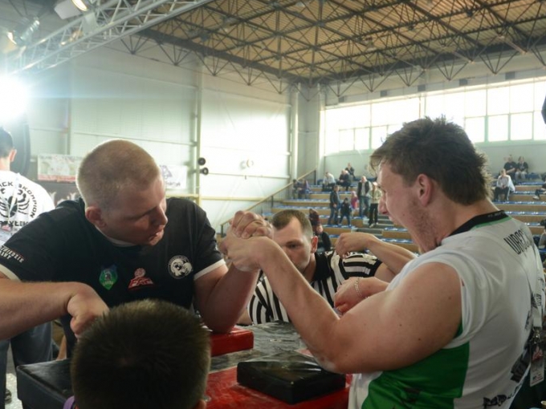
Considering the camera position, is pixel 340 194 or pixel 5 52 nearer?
pixel 5 52

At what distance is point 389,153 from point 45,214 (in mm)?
1261

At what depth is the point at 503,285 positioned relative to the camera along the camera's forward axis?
1.22m

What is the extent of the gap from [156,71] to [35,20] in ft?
21.1

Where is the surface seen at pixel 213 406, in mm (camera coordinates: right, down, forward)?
(-142, 483, 1166)

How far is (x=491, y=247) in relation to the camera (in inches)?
50.3

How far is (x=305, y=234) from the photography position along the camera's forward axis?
3.29 m

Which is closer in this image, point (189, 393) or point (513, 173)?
point (189, 393)

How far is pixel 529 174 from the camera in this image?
18380 millimetres

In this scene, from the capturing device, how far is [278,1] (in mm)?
14978

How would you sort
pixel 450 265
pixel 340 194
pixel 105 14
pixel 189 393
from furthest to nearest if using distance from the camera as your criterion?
pixel 340 194, pixel 105 14, pixel 450 265, pixel 189 393

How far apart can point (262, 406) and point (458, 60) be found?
69.6ft

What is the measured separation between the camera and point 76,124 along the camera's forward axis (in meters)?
17.0

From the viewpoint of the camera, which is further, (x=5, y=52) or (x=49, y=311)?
(x=5, y=52)

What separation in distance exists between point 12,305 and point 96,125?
1721cm

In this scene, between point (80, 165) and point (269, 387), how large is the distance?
3.50 ft

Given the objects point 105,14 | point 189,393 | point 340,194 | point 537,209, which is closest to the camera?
point 189,393

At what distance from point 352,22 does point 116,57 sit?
339 inches

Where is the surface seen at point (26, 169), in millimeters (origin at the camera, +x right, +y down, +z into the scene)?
(-4522, -637, 9134)

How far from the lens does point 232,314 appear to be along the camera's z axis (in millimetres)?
1818

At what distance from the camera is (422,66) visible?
19847mm

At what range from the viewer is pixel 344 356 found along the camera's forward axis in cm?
123

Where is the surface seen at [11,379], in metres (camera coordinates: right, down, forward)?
(-2.33, 1.57, 4.42)
